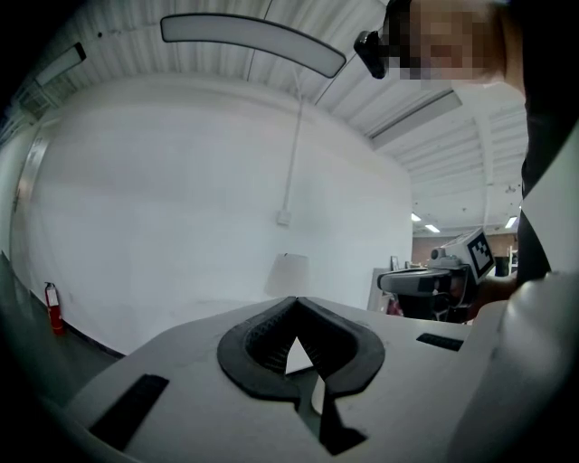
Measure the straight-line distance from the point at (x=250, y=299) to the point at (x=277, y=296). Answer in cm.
41.4 cm.
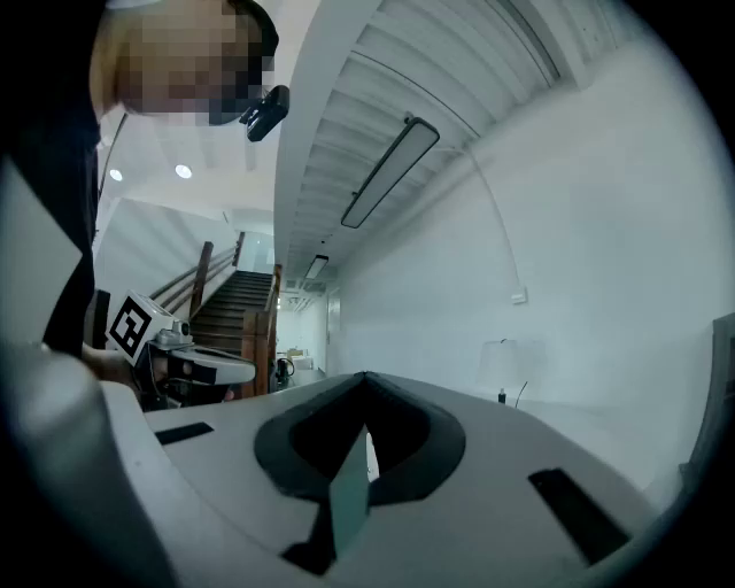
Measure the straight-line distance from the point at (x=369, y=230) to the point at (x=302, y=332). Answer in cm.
406.8 cm.
